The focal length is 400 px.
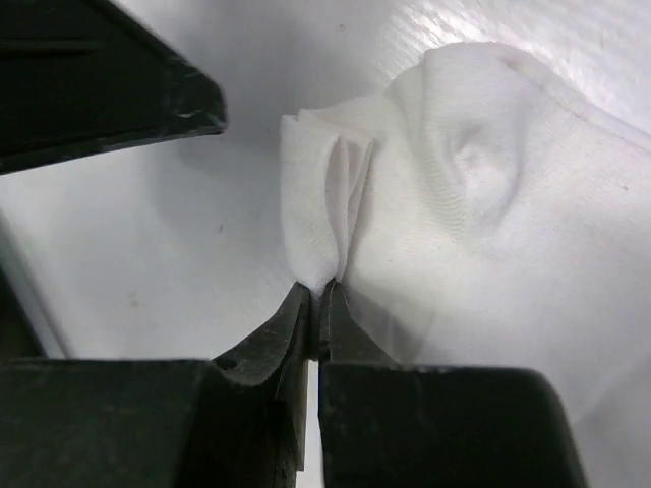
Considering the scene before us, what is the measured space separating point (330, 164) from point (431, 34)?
53mm

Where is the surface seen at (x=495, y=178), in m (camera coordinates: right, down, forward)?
(0.047, -0.018, 0.115)

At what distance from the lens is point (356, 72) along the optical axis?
0.142m

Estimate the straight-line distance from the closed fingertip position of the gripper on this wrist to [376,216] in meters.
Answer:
0.035

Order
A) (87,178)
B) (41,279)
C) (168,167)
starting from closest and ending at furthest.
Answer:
1. (168,167)
2. (87,178)
3. (41,279)

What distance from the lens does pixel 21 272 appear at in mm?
295

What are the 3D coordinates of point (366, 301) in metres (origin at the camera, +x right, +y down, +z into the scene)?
(0.012, 0.022, 0.148)

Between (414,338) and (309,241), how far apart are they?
50 mm

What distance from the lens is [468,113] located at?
0.112 m

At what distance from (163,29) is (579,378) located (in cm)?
22.3

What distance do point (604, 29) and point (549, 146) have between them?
0.032 meters

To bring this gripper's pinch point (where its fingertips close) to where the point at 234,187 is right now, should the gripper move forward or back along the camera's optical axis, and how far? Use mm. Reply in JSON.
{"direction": "forward", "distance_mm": 27}

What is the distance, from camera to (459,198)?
120 mm

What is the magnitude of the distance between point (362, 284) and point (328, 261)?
0.062 feet

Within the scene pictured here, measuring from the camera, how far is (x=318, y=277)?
0.138 m

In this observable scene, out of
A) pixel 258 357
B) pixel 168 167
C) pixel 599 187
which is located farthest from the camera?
pixel 168 167

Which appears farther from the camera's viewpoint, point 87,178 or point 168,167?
point 87,178

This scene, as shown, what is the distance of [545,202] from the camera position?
115mm

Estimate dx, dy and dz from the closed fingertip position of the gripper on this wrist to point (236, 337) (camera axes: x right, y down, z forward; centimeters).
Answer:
(-4.0, 2.6, 3.5)

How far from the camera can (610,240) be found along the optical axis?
0.108 metres

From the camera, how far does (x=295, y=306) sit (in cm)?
11.4

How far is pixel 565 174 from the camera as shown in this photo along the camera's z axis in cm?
11.2

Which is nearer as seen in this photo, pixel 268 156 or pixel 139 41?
pixel 139 41

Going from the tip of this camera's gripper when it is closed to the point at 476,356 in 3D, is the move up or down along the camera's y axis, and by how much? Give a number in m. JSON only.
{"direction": "down", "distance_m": 0.019}

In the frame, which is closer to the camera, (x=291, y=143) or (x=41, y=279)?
(x=291, y=143)

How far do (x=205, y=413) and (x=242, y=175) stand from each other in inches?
5.82

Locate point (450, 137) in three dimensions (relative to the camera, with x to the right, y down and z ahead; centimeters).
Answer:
(3.4, -3.0, 11.6)
